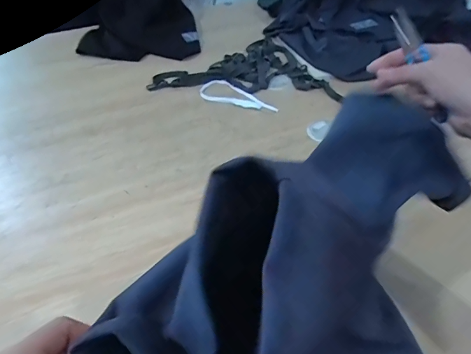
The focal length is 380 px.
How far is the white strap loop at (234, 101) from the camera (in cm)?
77.1
